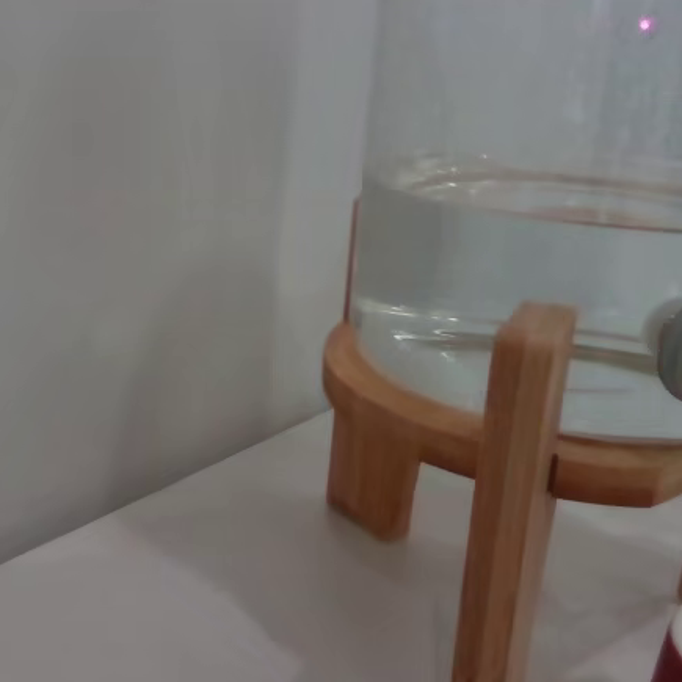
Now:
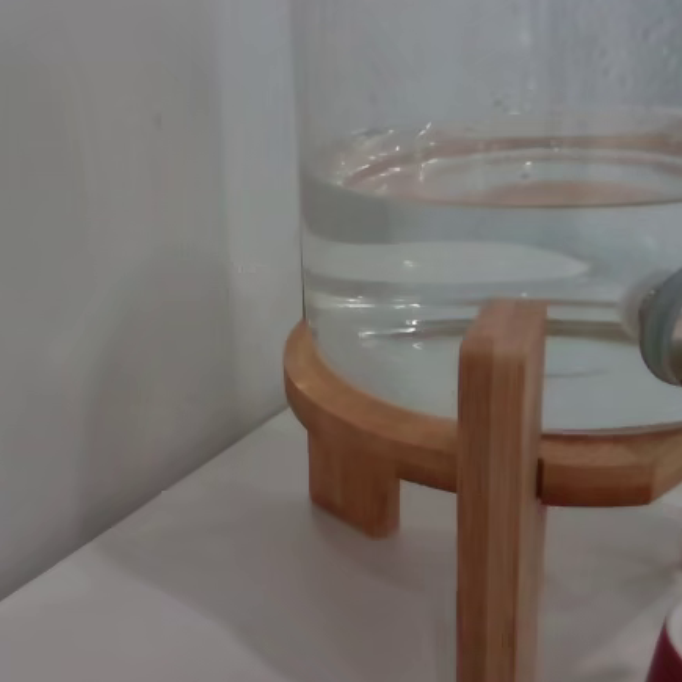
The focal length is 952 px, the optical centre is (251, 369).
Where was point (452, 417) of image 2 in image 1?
[477, 410]
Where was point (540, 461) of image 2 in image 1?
[554, 456]
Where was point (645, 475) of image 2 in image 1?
[650, 480]
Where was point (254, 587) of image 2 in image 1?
[266, 569]
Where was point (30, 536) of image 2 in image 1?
[60, 499]
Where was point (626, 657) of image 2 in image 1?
[611, 671]
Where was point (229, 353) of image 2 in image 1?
[263, 357]
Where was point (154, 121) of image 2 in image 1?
[224, 128]
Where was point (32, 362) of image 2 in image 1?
[84, 334]
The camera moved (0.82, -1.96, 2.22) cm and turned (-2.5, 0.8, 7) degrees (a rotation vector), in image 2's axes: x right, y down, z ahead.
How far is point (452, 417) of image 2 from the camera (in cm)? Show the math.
Same point in image 1: (477, 410)
Lens distortion: small
Without the rotation = (477, 410) rotated by (2.5, -0.8, -7) degrees = (464, 342)
Parallax in y = 342 - 417 = -75 px
Pixels from centre = 342 - 369 = -27 px
Depth = (focal length * move down - pixels from centre * move ahead) / parallax = (952 * (-1.96) - (-27) * 2.22) / (-75) = (-1865.92 - (-59.94)) / (-75) = -1805.98 / (-75) = 24.1 cm
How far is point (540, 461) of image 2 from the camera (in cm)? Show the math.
Same point in image 1: (554, 456)
Lens distortion: small
Without the rotation = (554, 456) rotated by (2.5, -0.8, -7) degrees = (545, 378)
Parallax in y = 378 - 461 = -83 px
Pixels from centre = 378 - 369 = 9 px
Depth = (focal length * move down - pixels from centre * move ahead) / parallax = (952 * (-1.96) - 9 * 2.22) / (-83) = (-1865.92 - 19.98) / (-83) = -1885.9 / (-83) = 22.7 cm
